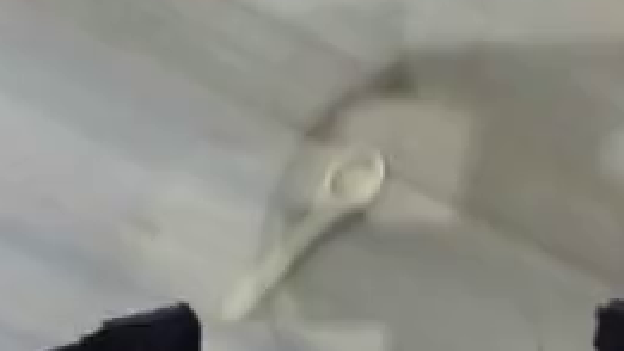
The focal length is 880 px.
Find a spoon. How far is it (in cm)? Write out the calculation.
Pixel: (345, 194)
Endpoints: (223, 312), (380, 155)
Apparent size = √((380 - 223)² + (312 - 155)²) = 222 px
True size ≈ 11.0 cm
Depth = focal length × true size / apparent size = 880 × 11.0 / 222 = 43.6 cm
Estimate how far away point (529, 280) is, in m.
0.432
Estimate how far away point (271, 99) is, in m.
0.413
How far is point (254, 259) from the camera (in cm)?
43.0
